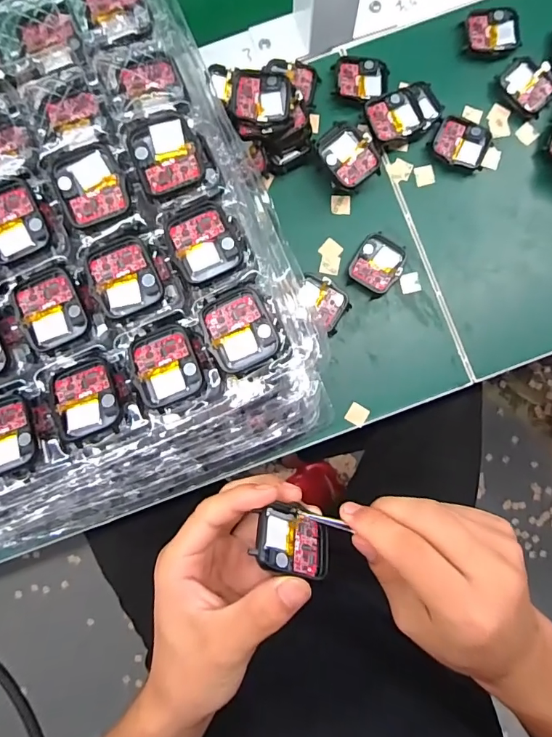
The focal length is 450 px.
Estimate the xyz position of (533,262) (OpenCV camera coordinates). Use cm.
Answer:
(21.3, -8.8, 36.9)

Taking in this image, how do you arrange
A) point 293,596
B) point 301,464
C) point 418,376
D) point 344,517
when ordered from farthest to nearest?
point 301,464
point 418,376
point 344,517
point 293,596

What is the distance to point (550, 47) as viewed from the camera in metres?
0.37

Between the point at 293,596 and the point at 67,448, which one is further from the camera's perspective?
the point at 67,448

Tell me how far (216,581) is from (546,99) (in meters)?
0.45

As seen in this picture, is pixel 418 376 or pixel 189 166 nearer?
pixel 189 166

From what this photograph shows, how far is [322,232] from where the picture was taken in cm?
37.0

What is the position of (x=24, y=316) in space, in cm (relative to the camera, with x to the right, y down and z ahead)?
(-14.5, -3.0, 26.2)

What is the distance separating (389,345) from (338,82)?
0.722ft

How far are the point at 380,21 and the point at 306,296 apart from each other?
0.24 meters

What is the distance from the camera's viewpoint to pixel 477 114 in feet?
1.21

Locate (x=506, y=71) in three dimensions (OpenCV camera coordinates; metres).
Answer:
(0.190, -0.245, 0.368)

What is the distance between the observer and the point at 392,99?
0.36 m

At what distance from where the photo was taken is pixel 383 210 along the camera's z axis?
36.7cm

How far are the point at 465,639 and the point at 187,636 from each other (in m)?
0.14

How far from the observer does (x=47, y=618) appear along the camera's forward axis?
102.6 cm

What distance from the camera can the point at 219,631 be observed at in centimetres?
23.5

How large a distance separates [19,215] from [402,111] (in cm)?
29.3

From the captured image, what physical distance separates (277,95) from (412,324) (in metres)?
0.20

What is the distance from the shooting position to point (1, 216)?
0.862 feet

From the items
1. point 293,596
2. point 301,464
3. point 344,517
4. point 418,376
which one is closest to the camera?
point 293,596

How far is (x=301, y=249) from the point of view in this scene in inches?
14.54

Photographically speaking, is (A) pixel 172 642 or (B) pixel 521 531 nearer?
(A) pixel 172 642
